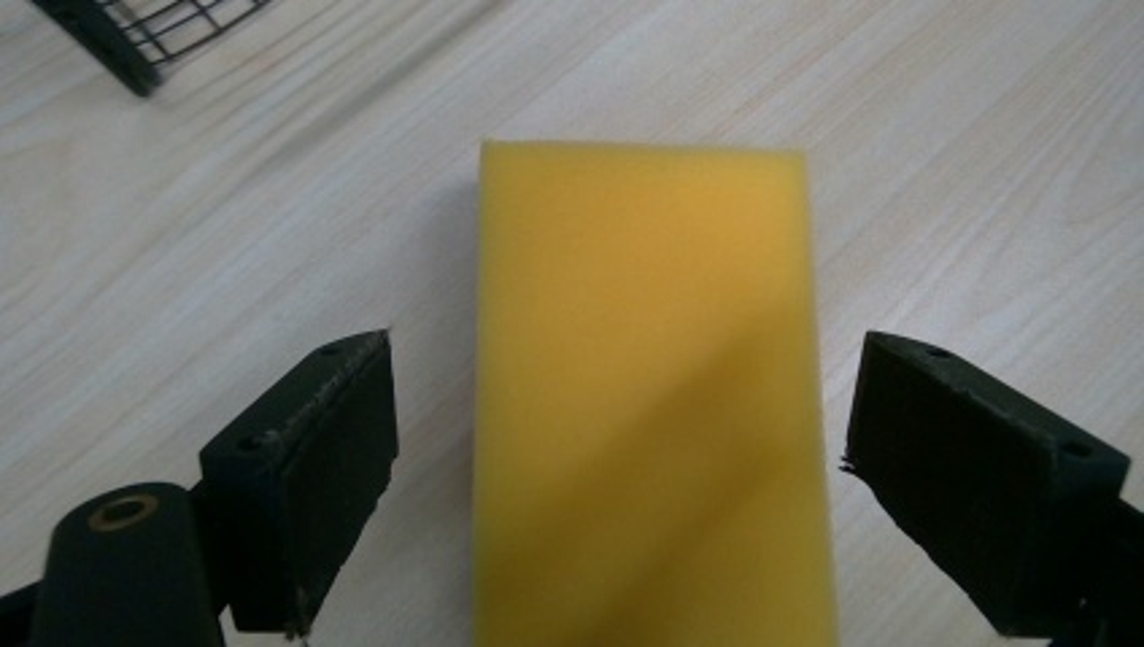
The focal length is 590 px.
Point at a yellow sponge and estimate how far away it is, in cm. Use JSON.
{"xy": [654, 532], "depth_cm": 10.8}
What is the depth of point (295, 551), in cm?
6.6
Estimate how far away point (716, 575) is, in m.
0.11
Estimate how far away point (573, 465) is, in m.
0.11
